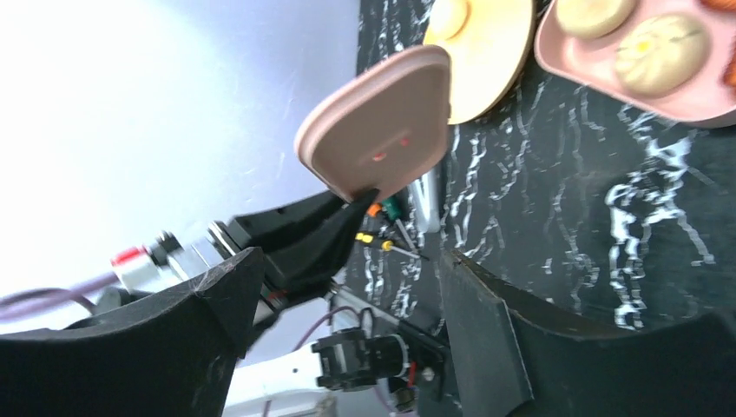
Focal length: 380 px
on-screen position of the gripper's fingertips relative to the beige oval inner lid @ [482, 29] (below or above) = below
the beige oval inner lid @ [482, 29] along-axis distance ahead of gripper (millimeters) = 406
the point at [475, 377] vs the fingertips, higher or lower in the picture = lower
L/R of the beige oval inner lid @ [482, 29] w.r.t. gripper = right
